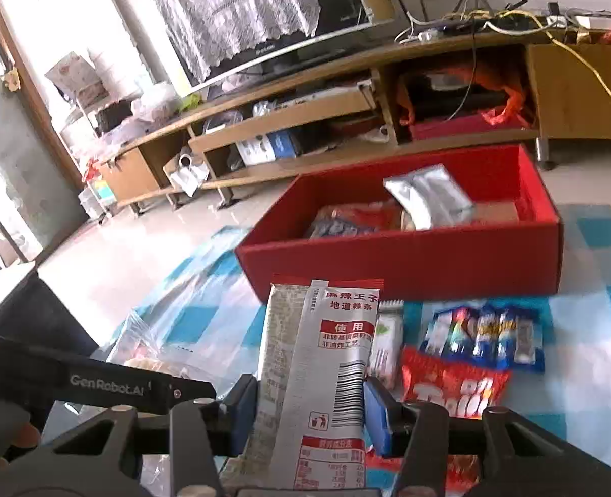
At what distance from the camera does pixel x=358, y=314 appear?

160 mm

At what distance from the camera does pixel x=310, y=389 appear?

135 mm

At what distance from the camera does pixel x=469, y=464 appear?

169 mm

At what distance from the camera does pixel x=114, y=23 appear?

1474 mm

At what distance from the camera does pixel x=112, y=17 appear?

1450 mm

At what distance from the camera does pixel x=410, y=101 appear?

924 mm

